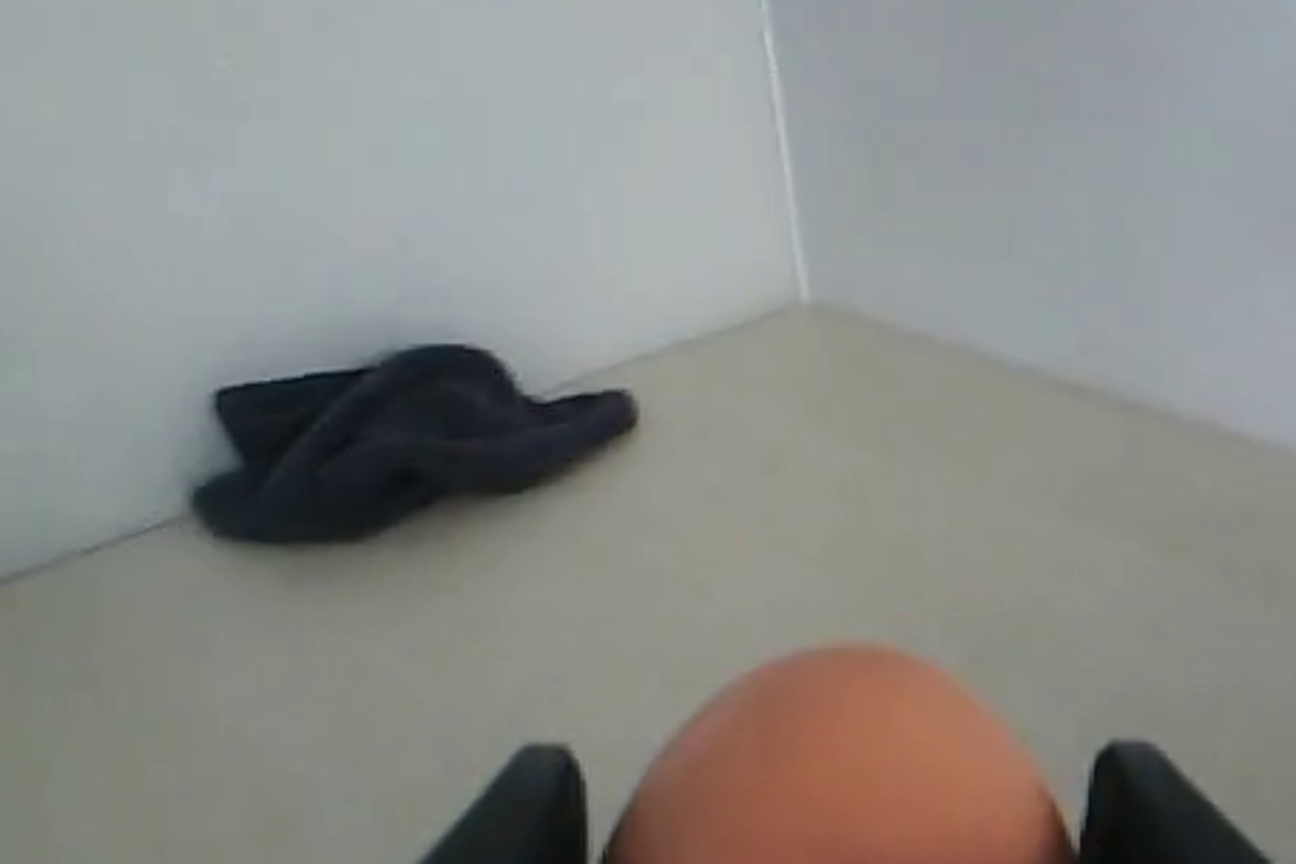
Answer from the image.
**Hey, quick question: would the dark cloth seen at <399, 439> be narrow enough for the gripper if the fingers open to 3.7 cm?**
No

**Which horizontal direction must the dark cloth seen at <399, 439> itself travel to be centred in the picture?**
Right

